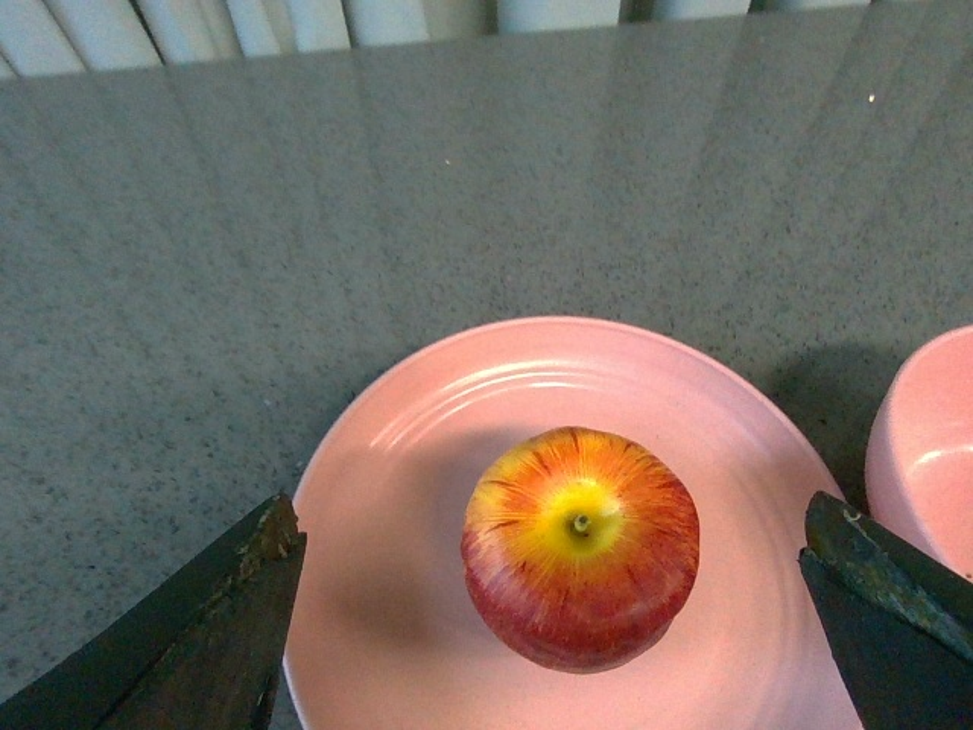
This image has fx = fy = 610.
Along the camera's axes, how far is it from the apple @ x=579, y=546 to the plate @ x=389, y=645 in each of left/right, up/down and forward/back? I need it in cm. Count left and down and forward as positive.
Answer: (+6, +5, +4)
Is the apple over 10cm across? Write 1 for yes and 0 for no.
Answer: 0
